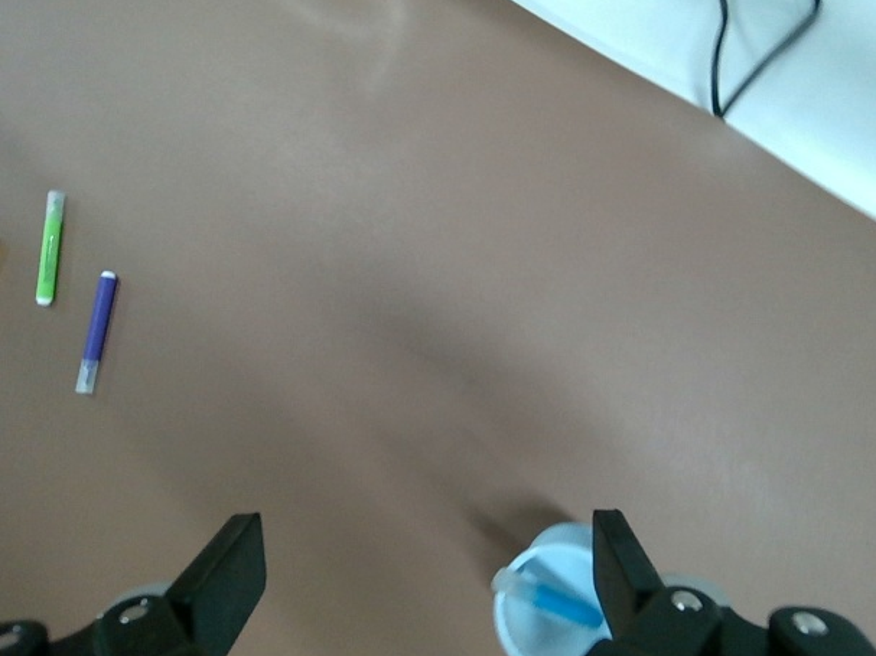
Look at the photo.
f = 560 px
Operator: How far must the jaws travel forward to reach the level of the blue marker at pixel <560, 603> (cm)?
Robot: ~21.7 cm
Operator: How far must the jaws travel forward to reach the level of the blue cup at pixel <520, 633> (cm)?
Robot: ~20.9 cm
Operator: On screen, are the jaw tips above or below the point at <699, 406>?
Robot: below
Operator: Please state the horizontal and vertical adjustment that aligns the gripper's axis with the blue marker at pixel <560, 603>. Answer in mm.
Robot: right by 82 mm, down by 174 mm
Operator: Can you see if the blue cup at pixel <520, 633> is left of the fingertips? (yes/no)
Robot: no
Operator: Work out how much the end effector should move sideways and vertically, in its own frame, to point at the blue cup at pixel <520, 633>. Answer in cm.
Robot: right by 5.2 cm, down by 19.1 cm
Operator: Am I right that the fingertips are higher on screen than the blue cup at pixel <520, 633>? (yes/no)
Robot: yes
